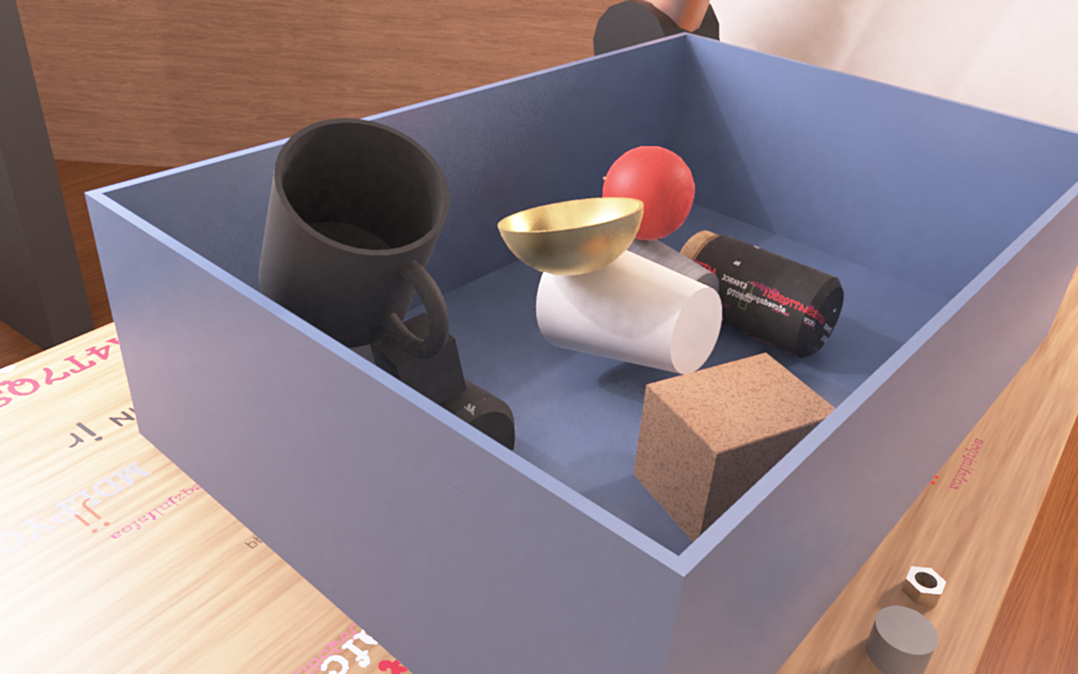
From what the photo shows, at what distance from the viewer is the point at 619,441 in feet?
2.00

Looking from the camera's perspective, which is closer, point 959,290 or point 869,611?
point 869,611

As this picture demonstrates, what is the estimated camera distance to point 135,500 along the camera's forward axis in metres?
0.54

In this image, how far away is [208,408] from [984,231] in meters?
0.64

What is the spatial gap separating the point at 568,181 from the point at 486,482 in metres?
0.53

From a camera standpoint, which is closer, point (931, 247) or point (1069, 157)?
point (1069, 157)

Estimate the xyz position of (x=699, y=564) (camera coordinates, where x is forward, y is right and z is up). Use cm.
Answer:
(29.5, 5.2, -7.4)

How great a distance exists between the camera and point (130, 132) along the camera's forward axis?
324.9 centimetres

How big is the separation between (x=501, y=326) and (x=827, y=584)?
0.34 meters

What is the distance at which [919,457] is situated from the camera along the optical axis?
1.738ft

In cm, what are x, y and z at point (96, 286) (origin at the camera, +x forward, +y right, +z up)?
(256.9, -125.7, 14.2)

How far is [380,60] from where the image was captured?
309.1 centimetres

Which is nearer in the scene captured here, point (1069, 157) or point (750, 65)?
point (1069, 157)

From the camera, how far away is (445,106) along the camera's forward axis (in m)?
0.68

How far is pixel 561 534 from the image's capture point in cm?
32.4

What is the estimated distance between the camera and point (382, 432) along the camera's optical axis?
382 mm

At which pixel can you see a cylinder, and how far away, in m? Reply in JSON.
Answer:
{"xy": [901, 641], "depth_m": 0.460}

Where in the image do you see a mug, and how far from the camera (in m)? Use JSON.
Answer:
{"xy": [358, 209], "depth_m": 0.510}

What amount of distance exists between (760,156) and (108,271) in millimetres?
604
